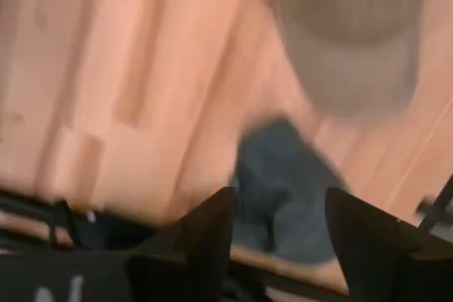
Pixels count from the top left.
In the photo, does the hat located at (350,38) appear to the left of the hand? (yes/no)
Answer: No
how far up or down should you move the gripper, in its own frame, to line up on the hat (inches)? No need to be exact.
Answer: 3 inches up
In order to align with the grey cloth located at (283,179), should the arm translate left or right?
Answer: Right
